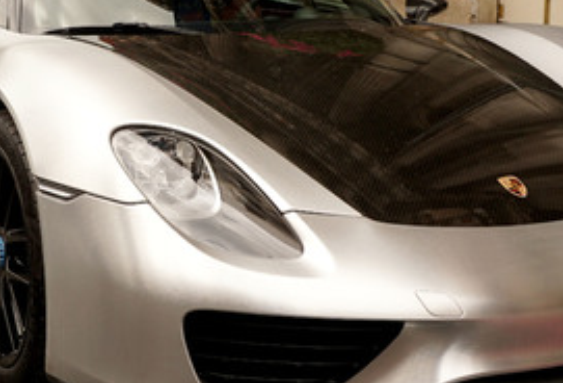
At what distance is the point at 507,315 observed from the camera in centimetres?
239

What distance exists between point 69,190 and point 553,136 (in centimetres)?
127

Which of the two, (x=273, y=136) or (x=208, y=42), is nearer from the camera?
(x=273, y=136)

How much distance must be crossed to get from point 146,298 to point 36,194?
0.49 meters

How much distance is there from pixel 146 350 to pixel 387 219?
1.94 ft

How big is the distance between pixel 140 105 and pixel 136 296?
536 mm

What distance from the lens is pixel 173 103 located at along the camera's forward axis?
2838 mm

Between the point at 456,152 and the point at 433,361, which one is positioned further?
the point at 456,152

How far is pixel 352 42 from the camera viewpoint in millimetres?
3539

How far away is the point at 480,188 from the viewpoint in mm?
2691

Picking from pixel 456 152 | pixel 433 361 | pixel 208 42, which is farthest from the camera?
pixel 208 42

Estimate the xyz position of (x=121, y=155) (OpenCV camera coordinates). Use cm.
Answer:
(-37, -8, 266)

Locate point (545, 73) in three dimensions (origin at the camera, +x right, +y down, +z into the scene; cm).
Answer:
(82, -36, 353)

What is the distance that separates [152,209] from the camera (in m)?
2.53

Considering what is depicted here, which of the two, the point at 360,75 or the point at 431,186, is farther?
the point at 360,75

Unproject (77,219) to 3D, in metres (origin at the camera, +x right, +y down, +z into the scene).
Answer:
(-0.46, 0.06, 2.63)

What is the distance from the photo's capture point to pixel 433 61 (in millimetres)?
3414

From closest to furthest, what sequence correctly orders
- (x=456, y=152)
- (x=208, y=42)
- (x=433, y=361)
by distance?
(x=433, y=361) → (x=456, y=152) → (x=208, y=42)

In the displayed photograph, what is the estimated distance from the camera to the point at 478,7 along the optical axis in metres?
9.79

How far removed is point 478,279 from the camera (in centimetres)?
242

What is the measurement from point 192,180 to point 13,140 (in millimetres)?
609

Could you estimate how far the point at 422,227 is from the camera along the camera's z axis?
8.28 ft

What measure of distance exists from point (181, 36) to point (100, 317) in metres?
1.16
